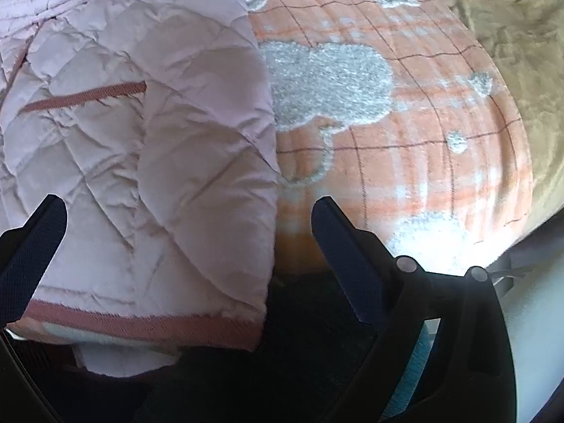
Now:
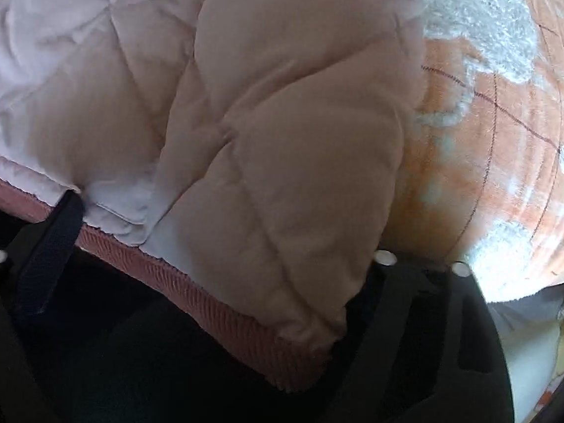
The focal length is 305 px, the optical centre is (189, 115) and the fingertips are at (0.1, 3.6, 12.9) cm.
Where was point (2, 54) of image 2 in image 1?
[21, 216]
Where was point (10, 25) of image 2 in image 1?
[22, 197]
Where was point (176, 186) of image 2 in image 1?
[148, 271]
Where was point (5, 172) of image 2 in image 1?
[39, 292]
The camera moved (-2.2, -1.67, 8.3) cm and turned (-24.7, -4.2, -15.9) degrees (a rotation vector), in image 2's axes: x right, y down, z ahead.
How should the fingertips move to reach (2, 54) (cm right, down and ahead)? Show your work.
Match in image 1: (21, 216)
Lens distortion: too large to triangulate
Estimated depth ~ 14.0 cm
Right of the camera ~ -10.1 cm
Down from the camera ~ -3.3 cm
Offset = (right, down, depth) - fingertips = (-10.1, -3.3, 14.0) - (0.1, 3.6, 12.9) = (-10.2, -6.9, 1.1) cm
If I closed now, would that point be between the fingertips? no
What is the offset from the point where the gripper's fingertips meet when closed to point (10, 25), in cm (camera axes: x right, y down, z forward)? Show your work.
Match in image 1: (22, 197)
Lens distortion: too large to triangulate
Estimated depth ~ 14.2 cm
Right of the camera ~ -9.9 cm
Down from the camera ~ -5.0 cm
Offset = (right, down, depth) - fingertips = (-9.9, -5.0, 14.2) - (0.1, 3.6, 12.9) = (-10.0, -8.6, 1.3) cm
If I closed now, would that point be between the fingertips? no
